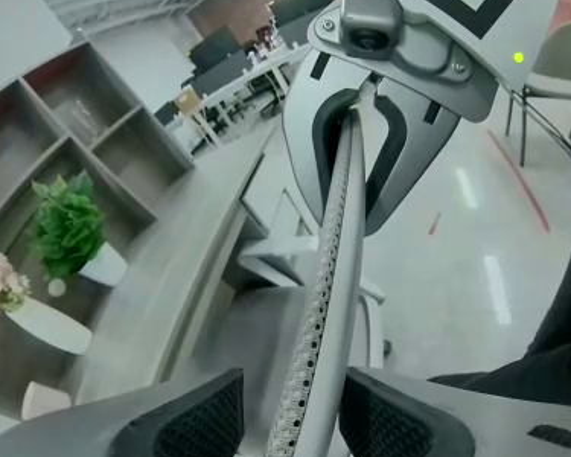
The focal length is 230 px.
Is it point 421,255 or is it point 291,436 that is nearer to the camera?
point 291,436

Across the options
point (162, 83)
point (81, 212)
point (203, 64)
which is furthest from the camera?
point (162, 83)

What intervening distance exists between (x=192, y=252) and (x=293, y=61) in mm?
2437

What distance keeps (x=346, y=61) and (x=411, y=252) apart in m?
1.011

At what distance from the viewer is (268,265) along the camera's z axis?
0.721 meters

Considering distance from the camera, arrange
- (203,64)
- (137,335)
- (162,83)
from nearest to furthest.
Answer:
1. (137,335)
2. (203,64)
3. (162,83)

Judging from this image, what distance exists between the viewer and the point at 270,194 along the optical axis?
658mm

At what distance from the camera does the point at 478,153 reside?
1128 mm

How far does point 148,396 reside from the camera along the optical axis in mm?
64

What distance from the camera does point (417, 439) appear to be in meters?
0.045

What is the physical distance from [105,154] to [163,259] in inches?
17.90

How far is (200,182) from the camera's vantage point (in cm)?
64.9

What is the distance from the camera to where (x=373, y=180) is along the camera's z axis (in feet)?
0.460

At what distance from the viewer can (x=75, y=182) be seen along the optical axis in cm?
39.7

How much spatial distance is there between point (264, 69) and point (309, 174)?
2579 millimetres

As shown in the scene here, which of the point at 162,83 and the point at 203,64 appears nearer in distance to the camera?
the point at 203,64

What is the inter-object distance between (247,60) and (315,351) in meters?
2.801

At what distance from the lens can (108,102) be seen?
0.599m

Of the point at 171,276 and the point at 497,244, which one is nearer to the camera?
the point at 171,276

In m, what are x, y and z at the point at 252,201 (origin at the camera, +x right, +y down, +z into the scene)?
(-0.083, -0.067, 0.569)

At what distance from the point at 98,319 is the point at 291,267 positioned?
1.821ft

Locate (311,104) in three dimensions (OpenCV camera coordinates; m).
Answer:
(0.015, -0.072, 0.126)

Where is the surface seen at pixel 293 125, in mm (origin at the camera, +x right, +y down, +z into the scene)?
(5, -62, 136)
